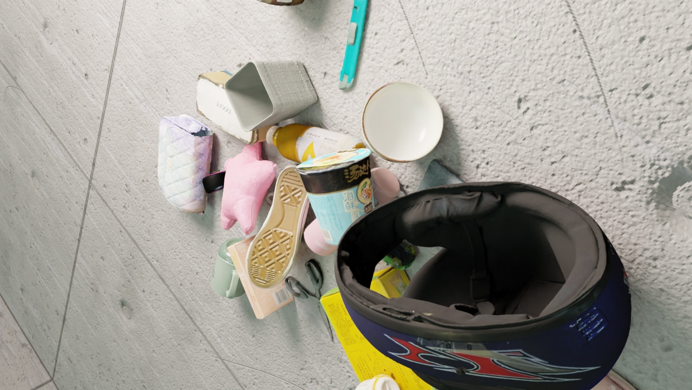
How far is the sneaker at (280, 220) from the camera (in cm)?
91.7
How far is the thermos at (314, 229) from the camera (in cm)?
82.3
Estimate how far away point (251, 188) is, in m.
0.898
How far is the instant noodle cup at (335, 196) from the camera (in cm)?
71.7
